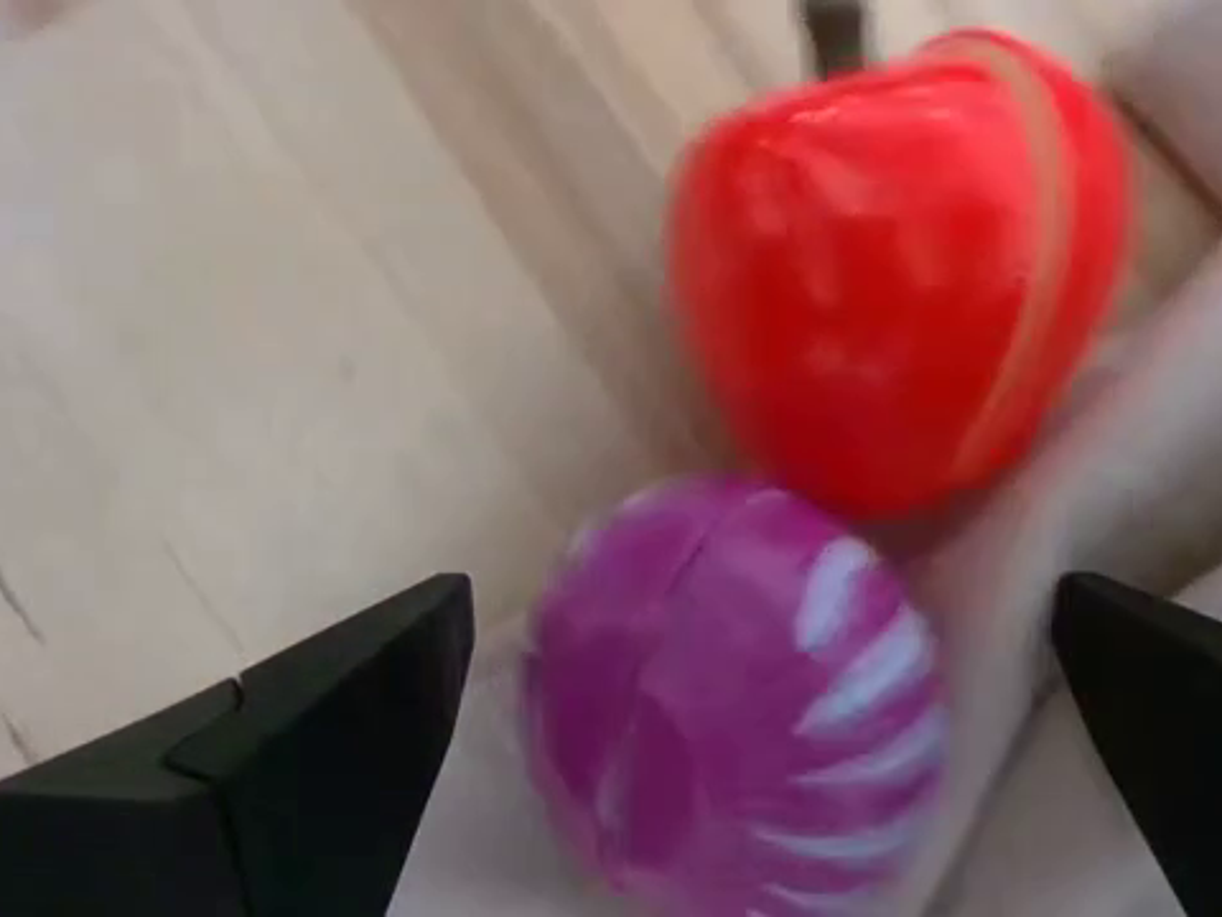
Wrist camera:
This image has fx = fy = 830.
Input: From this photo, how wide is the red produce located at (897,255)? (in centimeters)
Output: about 5.5 cm
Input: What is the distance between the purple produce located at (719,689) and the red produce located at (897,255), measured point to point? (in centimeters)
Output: about 5.1 cm
